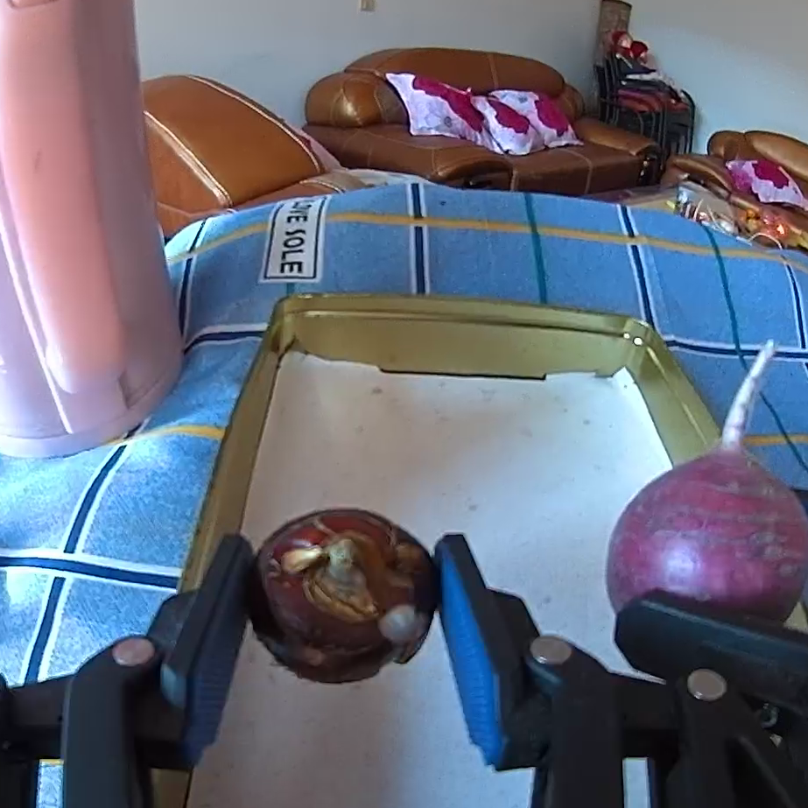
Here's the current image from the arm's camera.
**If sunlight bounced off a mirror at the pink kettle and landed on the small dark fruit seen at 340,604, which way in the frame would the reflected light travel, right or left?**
right

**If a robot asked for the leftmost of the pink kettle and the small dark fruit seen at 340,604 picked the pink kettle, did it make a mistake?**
no

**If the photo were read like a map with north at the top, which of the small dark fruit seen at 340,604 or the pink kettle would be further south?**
the small dark fruit

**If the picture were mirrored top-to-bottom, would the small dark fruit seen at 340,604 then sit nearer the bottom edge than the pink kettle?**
no

